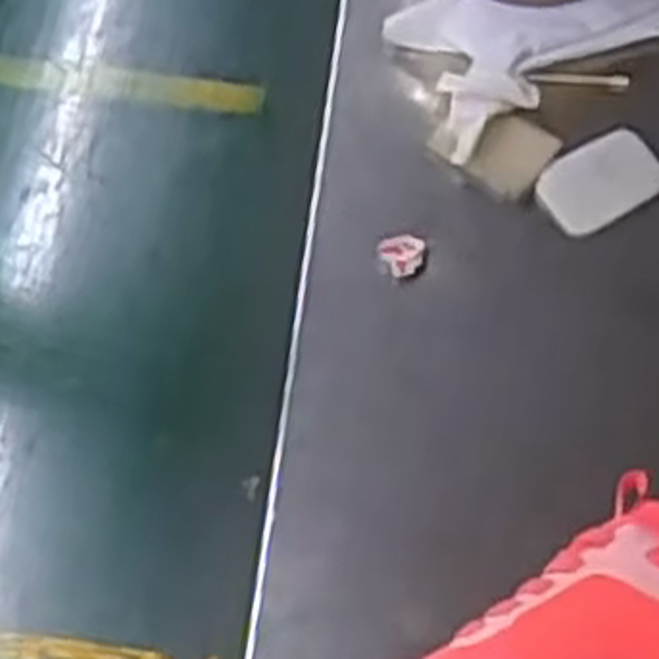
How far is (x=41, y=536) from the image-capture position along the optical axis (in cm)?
62.4

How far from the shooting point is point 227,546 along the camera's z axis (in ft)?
2.04

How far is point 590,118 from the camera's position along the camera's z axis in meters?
0.69

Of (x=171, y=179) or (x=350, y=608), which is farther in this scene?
(x=171, y=179)

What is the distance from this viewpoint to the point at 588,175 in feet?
2.15

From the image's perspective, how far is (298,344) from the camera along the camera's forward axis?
628mm

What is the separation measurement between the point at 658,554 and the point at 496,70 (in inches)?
11.00

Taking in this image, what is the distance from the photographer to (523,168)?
0.66m

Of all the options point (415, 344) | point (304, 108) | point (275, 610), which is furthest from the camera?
point (304, 108)

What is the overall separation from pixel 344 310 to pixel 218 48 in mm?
178

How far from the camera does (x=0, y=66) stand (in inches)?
29.15

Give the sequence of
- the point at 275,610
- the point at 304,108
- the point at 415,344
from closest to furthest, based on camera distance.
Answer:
the point at 275,610 < the point at 415,344 < the point at 304,108

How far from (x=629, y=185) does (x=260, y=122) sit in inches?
7.64

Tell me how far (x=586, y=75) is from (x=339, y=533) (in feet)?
0.88

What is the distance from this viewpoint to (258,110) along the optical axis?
721 millimetres

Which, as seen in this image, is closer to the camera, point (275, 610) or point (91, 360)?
point (275, 610)

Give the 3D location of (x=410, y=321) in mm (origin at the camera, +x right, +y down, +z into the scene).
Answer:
(37, -4, 645)

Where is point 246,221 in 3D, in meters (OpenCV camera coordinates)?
(-0.042, -0.054, 0.704)

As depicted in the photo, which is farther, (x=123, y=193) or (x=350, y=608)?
(x=123, y=193)

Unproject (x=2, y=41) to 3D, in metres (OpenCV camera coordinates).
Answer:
(-0.174, -0.154, 0.747)

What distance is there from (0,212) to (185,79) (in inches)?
4.58

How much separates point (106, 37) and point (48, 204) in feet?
0.37

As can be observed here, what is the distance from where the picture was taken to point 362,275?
644mm
